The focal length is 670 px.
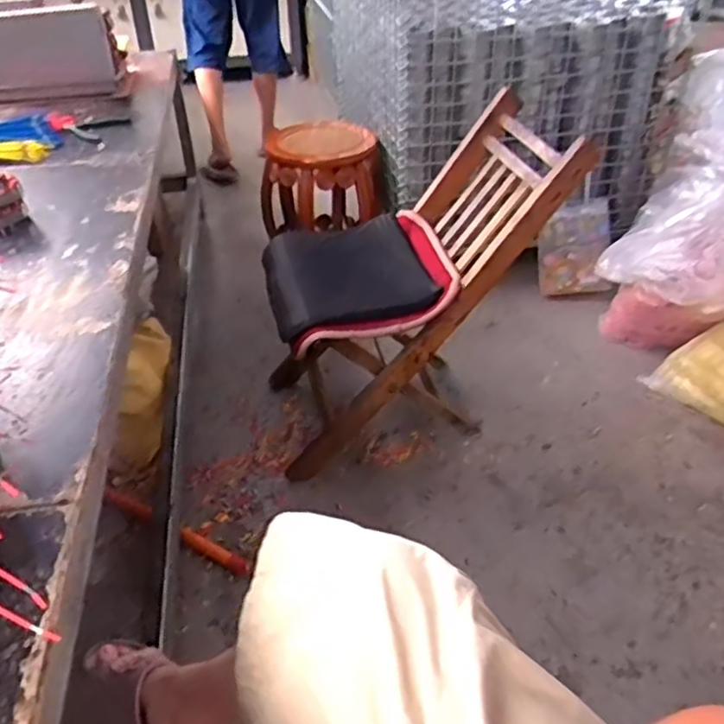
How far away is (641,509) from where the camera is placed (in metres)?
1.330

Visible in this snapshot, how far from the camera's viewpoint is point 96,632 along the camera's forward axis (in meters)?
1.211

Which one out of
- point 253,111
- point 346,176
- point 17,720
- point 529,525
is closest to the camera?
point 17,720

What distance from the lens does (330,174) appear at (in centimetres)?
178.9

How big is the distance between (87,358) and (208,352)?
86.2 cm

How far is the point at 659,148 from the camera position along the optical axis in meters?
1.681

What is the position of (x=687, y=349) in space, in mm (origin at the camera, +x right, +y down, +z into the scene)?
(701, -27, 1445)

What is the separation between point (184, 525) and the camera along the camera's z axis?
4.164 feet

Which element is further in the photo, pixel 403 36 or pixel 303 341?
pixel 403 36

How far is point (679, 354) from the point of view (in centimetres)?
145.0

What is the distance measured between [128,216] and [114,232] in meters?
0.048

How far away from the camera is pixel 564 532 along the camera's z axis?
1.260m

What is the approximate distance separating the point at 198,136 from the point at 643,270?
1.681m

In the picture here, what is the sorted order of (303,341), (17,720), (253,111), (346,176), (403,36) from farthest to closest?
(253,111) > (346,176) > (403,36) > (303,341) > (17,720)

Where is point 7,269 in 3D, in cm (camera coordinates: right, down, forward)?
(-53.2, -13.9, 100.5)

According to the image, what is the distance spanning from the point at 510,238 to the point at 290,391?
2.212 ft

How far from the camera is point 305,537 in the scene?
0.643 meters

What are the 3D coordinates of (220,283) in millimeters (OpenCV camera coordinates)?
(-520, -288, 2466)

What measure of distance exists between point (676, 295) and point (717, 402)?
23.7 cm

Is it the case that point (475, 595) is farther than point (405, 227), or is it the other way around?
point (405, 227)

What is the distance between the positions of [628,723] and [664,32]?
1468 mm

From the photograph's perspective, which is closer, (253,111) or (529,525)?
(529,525)

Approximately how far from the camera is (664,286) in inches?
53.66
